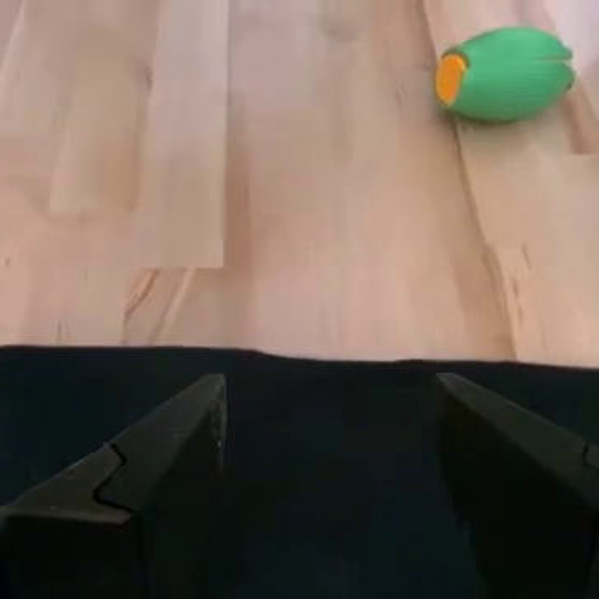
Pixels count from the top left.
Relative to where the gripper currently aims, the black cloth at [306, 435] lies 0.3 centimetres to the left and 7.1 centimetres down.
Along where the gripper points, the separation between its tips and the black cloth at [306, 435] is 9.0 centimetres.
